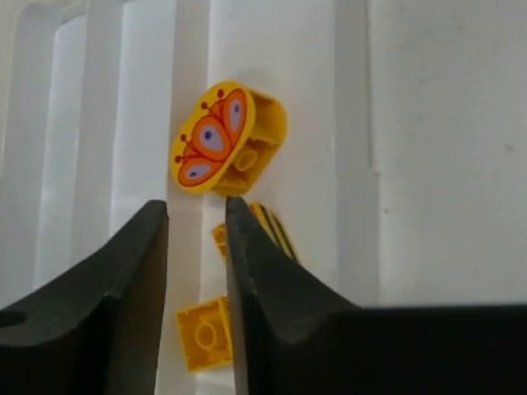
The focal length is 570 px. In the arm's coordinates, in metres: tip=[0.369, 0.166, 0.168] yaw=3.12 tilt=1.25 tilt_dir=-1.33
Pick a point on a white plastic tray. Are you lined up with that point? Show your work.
White plastic tray: pixel (256, 4)
Spot straight below the gripper: (402, 246)
Gap right in the image ≈ -0.066 m
Gap up in the image ≈ 0.142 m
Image right, in the arm's axes = (cos(yaw), sin(yaw)) = (cos(3.12), sin(3.12)) = (-1.000, 0.022)
Image up, in the arm's axes = (-sin(yaw), cos(yaw)) = (-0.022, -1.000)
Move = gap right * image right + gap up * image up = -0.066 * (-1.000, 0.022) + 0.142 * (-0.022, -1.000) = (0.063, -0.143) m
Goal = tip + move = (0.369, 0.166) + (0.063, -0.143) = (0.432, 0.023) m
Length of the move = sqrt(0.063^2 + (-0.143)^2) = 0.156 m
Lined up (within 0.02 m)? 0.156 >= 0.02, so no
